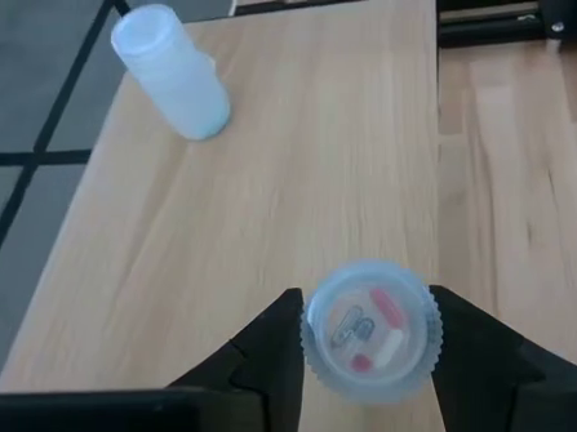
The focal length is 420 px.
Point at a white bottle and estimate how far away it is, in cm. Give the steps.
Location: (172, 70)
Edge pixels: (147, 92), (201, 52)
Size in the image = √((201 - 147)² + (92 - 52)²) = 67 px
Physical size ≈ 3.2 cm
Depth = focal length · physical size / size in the image = 420 · 3.2 / 67 = 20.1 cm
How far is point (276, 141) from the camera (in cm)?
21.7
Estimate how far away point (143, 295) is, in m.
0.193
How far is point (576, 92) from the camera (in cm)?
36.1
